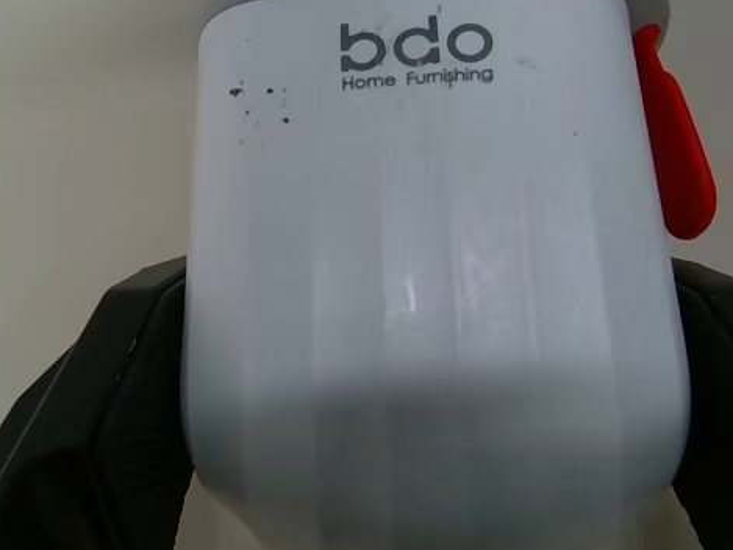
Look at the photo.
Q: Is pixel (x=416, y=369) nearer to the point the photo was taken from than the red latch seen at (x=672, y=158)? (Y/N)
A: Y
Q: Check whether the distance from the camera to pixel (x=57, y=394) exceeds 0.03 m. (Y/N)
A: Y
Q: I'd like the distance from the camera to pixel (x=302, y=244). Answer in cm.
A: 7.0 cm
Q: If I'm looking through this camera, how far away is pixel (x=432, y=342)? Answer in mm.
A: 66 mm
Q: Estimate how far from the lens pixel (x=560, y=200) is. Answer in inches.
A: 2.8 in
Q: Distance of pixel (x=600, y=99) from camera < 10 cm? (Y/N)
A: Y
